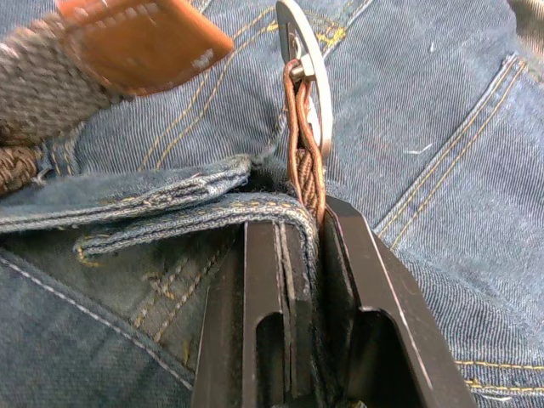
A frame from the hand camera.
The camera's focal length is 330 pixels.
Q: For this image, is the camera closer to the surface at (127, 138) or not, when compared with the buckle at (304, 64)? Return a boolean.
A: False
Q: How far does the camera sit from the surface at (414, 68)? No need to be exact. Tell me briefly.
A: The surface at (414, 68) has a depth from the camera of 18 cm.
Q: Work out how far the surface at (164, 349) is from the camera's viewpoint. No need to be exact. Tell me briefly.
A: The z-distance from the camera to the surface at (164, 349) is 9 cm.
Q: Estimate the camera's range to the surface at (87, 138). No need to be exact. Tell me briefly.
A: The surface at (87, 138) is at a depth of 12 cm.
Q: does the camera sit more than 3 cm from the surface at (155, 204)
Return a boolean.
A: True
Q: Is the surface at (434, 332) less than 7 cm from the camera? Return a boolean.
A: True
